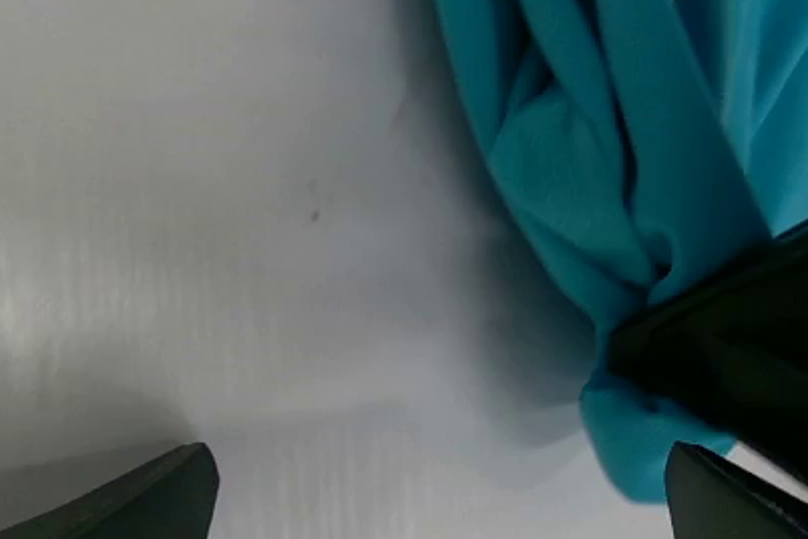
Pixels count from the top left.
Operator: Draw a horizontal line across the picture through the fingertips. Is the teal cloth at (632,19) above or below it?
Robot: Above.
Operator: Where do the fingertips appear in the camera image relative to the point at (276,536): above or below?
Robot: Above.
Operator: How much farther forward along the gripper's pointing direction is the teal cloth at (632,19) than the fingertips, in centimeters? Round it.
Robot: 7 cm.
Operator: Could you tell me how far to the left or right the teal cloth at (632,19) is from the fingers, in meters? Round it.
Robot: Right 0.04 m.
